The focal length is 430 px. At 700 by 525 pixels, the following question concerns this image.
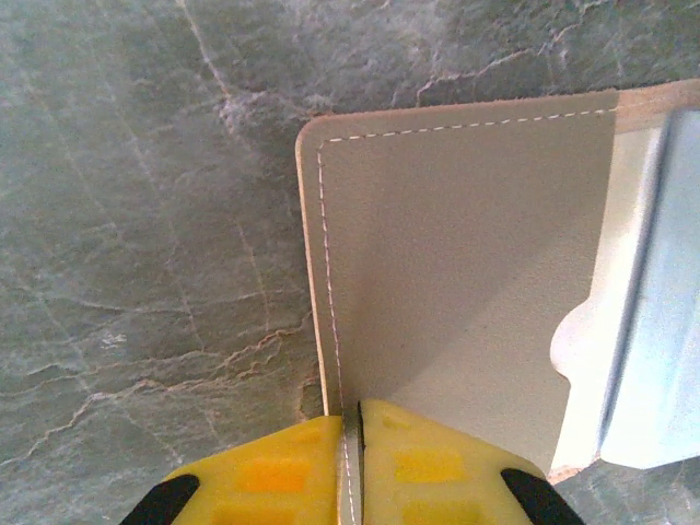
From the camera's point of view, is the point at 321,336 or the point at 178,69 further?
the point at 321,336

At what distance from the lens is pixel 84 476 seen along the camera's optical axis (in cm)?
9.1

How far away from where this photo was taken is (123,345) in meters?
0.082

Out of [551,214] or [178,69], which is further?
[551,214]

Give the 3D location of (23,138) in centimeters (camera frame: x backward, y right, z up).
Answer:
(-6.6, -5.0, 1.9)

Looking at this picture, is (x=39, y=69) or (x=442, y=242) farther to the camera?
(x=442, y=242)

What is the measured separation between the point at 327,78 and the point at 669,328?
103 millimetres

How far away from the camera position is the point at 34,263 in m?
0.073

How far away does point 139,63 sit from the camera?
6.6cm

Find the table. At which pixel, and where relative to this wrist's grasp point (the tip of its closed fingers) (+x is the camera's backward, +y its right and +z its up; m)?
[132, 219], offset (0.019, -0.038, 0.042)

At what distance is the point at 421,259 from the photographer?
8.8cm

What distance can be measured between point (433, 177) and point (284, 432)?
0.181 feet

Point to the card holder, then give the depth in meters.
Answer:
(459,252), 0.089 meters

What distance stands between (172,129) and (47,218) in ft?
0.084

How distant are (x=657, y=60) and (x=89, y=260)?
0.117 meters

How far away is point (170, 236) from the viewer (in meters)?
0.077

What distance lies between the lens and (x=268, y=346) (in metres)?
0.090

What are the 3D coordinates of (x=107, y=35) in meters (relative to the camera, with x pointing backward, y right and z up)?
(-0.064, -0.036, 0.034)

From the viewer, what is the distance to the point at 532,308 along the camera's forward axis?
0.324 ft
